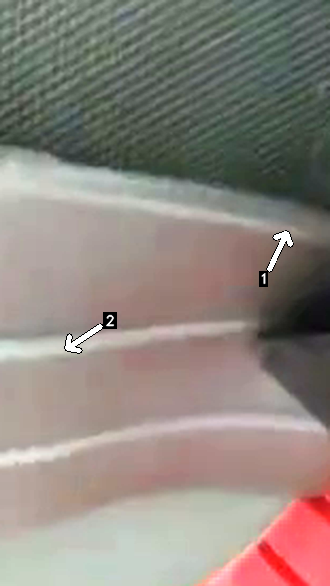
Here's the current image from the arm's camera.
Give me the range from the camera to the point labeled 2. 10 cm
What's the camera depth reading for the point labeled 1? 9 cm
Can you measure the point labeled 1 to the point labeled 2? 3 cm
